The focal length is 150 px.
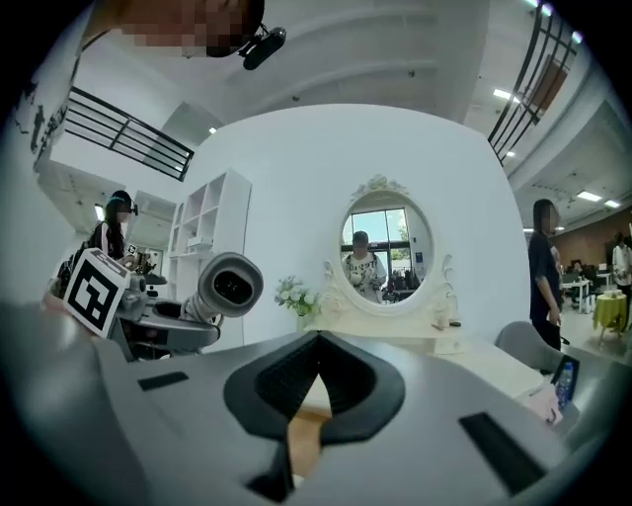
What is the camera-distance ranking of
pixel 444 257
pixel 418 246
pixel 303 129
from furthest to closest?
pixel 303 129, pixel 418 246, pixel 444 257

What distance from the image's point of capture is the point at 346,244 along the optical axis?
0.78 m

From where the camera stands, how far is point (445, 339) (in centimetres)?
42.2

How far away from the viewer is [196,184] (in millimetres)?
1659

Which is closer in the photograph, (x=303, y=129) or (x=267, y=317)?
(x=267, y=317)

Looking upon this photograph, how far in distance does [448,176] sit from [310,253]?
0.89m

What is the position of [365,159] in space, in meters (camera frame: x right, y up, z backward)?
(0.290, 0.575, -0.788)

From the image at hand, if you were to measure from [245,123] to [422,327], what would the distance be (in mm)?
2735

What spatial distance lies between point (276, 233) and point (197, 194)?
1.01m

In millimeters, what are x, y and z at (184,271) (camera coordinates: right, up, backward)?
(-1257, -154, -1126)

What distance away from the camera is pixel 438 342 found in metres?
0.43

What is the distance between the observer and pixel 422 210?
0.62 metres

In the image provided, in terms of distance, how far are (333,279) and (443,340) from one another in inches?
21.99

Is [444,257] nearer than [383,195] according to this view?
Yes

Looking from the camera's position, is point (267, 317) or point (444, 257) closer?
point (444, 257)

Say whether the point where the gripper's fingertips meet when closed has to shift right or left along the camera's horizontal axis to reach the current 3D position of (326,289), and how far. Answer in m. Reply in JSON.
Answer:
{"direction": "right", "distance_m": 0.052}

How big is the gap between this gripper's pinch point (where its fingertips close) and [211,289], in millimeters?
101

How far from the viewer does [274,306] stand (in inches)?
35.05

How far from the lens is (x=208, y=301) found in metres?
0.13

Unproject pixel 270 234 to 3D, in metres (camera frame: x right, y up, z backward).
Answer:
(-0.322, 0.137, -0.979)

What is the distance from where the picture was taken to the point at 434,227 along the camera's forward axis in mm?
597

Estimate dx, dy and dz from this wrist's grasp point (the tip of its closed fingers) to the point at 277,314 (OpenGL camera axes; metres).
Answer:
(-0.239, -0.318, -0.766)

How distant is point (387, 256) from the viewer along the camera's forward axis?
69.8 centimetres

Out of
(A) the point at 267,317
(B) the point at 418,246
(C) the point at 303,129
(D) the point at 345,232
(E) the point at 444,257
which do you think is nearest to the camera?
(E) the point at 444,257

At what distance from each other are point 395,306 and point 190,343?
72.0 cm

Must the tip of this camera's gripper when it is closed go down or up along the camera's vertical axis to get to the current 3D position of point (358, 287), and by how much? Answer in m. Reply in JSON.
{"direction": "down", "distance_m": 0.108}

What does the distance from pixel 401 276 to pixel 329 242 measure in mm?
404
